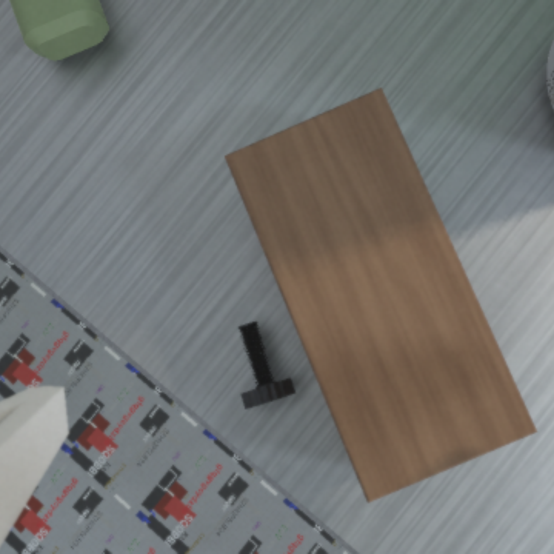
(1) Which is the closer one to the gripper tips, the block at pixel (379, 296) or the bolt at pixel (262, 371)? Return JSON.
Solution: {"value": "block"}
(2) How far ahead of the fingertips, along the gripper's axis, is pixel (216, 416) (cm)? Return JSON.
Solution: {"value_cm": 7.1}
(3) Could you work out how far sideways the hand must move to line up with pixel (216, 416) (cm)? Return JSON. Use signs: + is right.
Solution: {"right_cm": -3.9}
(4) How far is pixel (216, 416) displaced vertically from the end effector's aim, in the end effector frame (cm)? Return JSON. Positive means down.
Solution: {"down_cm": 3.8}
